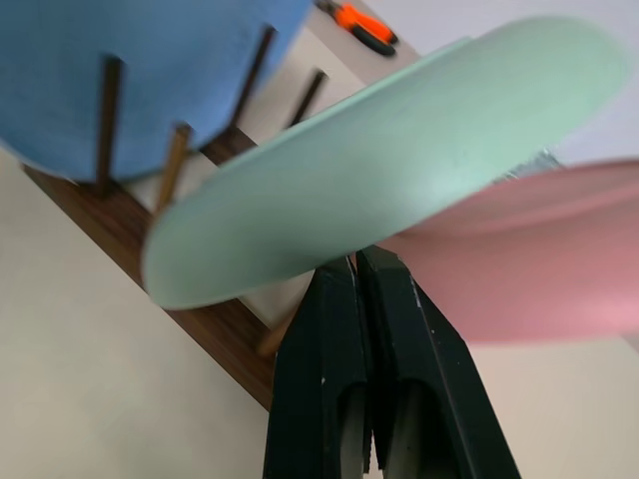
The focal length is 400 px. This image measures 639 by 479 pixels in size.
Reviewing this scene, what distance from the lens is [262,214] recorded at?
0.080m

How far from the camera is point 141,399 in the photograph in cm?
17.5

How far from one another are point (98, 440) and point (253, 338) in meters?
0.076

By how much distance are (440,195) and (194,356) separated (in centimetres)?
16.5

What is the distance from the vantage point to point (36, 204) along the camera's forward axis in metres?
0.206

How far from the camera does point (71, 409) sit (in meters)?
0.162

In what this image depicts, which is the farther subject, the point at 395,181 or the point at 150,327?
the point at 150,327

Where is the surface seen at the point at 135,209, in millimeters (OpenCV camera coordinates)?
(-93, -15, 204)

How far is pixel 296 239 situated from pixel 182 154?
0.332 ft

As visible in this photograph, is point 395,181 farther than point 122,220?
No

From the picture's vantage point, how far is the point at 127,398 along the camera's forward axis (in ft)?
0.567

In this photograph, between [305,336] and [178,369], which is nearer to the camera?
[305,336]

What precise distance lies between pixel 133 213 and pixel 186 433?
11.0 centimetres

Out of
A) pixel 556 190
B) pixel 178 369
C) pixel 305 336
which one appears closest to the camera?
pixel 305 336

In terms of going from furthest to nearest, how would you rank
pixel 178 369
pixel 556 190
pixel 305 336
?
1. pixel 178 369
2. pixel 556 190
3. pixel 305 336

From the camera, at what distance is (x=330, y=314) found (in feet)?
0.217

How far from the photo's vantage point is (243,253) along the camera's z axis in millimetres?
84

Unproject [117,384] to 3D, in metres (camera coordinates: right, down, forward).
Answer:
(-0.088, 0.065, 0.174)

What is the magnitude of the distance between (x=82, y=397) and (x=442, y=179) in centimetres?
17.3

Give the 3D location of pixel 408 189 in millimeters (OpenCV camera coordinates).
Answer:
(17, -9, 72)

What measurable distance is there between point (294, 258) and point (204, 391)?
0.138m

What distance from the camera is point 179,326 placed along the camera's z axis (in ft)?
0.664

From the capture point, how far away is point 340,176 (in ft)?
0.248
